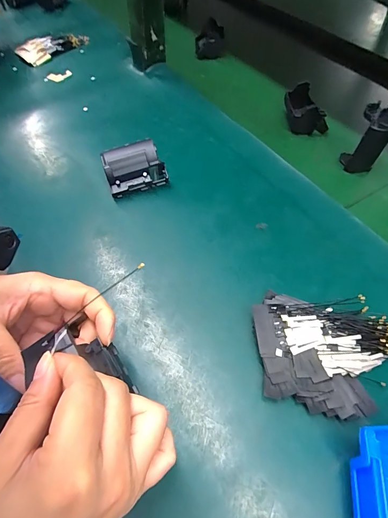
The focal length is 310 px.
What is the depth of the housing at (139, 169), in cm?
36.0
